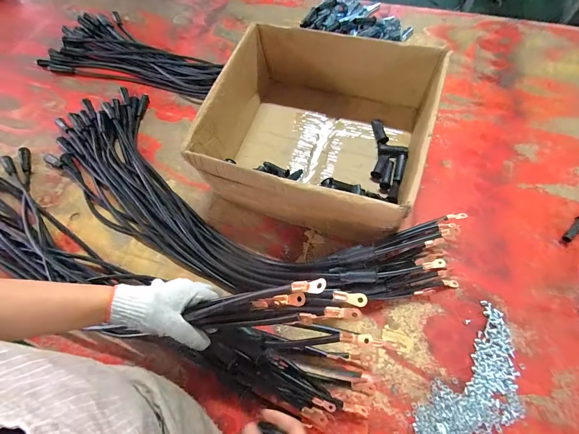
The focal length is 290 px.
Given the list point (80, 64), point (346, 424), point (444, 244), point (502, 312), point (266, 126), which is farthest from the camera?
point (80, 64)

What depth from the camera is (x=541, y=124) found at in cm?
68.3

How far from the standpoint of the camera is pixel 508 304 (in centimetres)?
51.4

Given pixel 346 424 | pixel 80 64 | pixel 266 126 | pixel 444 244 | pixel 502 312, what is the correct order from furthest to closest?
pixel 80 64, pixel 266 126, pixel 444 244, pixel 502 312, pixel 346 424

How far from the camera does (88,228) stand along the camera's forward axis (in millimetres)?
664

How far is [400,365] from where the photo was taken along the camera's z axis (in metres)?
0.48

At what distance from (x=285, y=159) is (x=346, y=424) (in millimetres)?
498

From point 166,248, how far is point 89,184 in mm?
276

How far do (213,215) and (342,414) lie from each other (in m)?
0.44

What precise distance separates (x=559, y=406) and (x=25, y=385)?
2.138 feet

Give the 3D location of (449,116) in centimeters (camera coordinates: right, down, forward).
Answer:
(40.1, -25.1, 73.1)

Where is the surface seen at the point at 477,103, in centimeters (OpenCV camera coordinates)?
(47.8, -28.8, 73.9)

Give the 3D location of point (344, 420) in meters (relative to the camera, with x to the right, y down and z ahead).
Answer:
(0.087, 0.318, 0.456)

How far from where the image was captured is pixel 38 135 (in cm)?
80.0

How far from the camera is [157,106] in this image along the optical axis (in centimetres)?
83.8

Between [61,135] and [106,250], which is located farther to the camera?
[61,135]

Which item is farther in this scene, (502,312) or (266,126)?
(266,126)

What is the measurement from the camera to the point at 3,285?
0.33 metres

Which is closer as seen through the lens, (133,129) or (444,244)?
(444,244)

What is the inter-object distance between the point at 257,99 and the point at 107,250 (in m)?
0.49

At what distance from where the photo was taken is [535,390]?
0.45 metres

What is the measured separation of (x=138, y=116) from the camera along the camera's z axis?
793 mm

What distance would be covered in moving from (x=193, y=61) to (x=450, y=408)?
1002 mm
